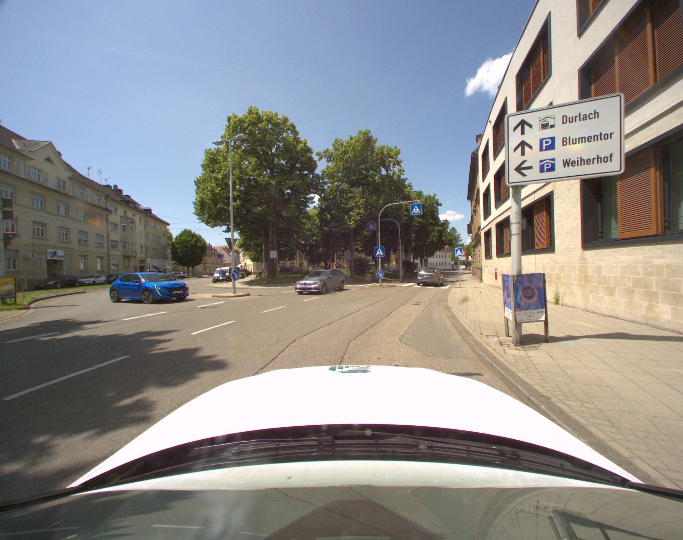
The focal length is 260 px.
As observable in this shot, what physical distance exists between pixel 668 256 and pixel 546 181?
312cm

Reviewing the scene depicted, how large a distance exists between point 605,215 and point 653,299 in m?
3.12

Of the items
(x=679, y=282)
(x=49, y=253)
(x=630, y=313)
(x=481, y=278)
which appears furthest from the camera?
(x=49, y=253)

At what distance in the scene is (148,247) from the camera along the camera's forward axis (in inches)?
2302

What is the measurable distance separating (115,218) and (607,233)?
6298 centimetres

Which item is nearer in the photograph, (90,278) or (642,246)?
(642,246)

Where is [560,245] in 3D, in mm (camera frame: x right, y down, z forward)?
(7115, -735, 8471)

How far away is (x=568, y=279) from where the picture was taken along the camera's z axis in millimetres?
8160

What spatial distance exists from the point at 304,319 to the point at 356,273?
91.3 feet

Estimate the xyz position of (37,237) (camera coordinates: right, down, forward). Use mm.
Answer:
(-36855, -3608, 30538)

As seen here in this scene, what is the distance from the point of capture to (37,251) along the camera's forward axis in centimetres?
3034

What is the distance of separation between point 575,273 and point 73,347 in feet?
41.5

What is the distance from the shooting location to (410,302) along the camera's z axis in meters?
11.0

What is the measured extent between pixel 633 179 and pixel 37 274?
163 ft

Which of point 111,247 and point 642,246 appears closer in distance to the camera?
point 642,246

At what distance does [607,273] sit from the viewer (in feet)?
21.3

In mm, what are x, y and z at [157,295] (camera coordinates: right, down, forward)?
(-8551, 1202, 11562)

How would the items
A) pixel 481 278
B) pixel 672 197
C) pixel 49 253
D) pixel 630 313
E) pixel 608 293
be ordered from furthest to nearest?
pixel 49 253
pixel 481 278
pixel 608 293
pixel 630 313
pixel 672 197

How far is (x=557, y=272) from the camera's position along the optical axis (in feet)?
28.5

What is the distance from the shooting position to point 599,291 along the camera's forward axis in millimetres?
6794

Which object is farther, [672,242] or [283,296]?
[283,296]

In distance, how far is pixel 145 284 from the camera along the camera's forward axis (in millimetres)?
11710

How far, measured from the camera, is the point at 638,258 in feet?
18.5
